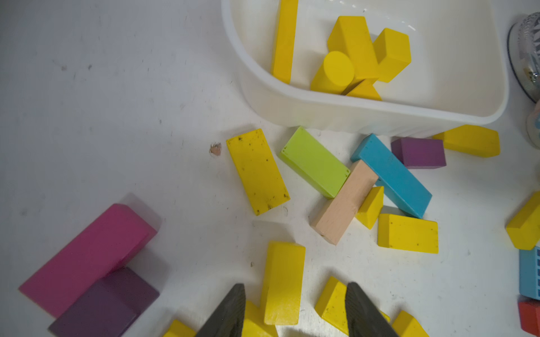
- How far should I advance the hand so its fingertips are level with the yellow brick at 283,279? (Unit: centimeters) A rough figure will do.
- approx. 4 centimetres
